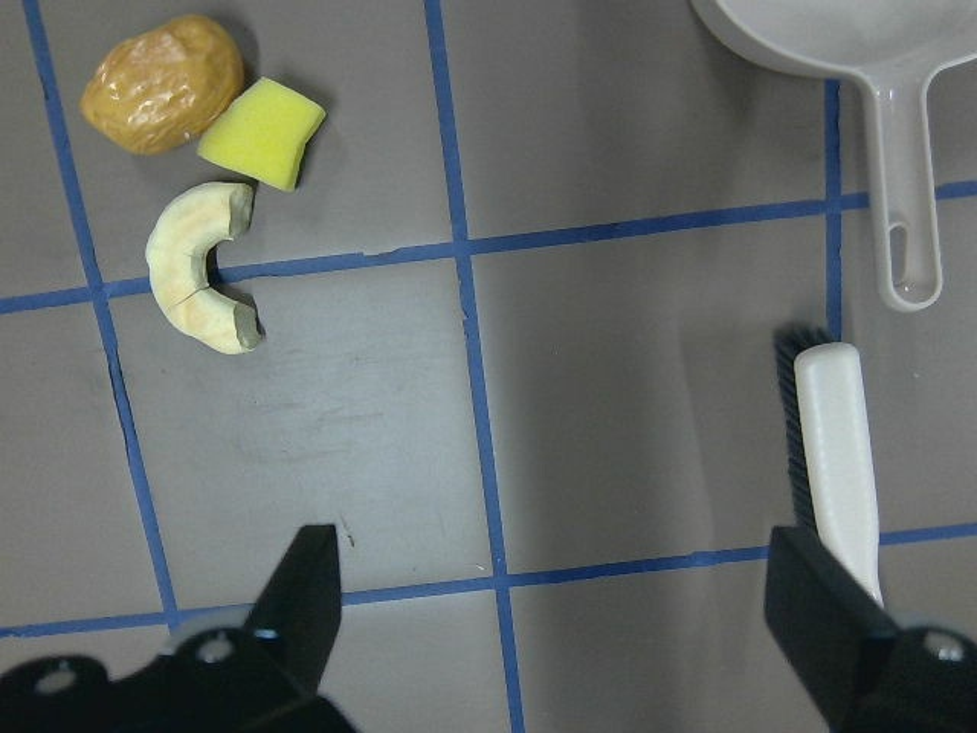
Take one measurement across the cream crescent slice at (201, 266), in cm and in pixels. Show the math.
True span ≈ 9.5 cm
Opposite edges: (197, 187), (205, 343)
Apparent span = √((205 − 197)² + (343 − 187)²) = 156 px
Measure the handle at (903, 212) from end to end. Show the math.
True span ≈ 12.2 cm
Opposite edges: (896, 81), (909, 310)
Apparent span = √((909 − 896)² + (310 − 81)²) = 229 px
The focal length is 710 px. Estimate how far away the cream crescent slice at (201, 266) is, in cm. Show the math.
Depth = focal length × true span / apparent span = 710 × 9.5 / 156 = 43.2 cm
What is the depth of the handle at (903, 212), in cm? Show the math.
Depth = focal length × true span / apparent span = 710 × 12.2 / 229 = 37.8 cm
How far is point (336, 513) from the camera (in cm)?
49.8
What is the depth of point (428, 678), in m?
0.53
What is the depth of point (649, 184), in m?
0.45
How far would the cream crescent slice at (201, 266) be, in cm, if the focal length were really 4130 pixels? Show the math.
Depth = focal length × true span / apparent span = 4130 × 9.5 / 156 = 251.5 cm
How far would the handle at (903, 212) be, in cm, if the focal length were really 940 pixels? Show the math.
Depth = focal length × true span / apparent span = 940 × 12.2 / 229 = 50.1 cm
